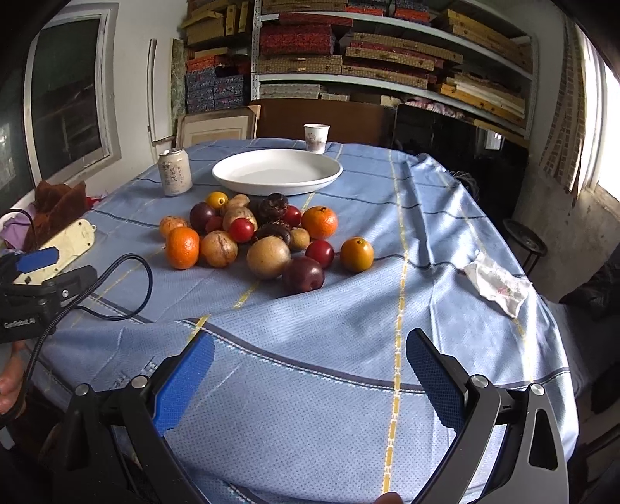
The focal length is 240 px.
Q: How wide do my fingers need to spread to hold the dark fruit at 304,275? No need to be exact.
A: Roughly 4 cm.
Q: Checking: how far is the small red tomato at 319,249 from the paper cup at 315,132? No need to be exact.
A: Roughly 50 cm.
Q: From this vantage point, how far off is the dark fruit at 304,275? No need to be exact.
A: Roughly 22 cm.
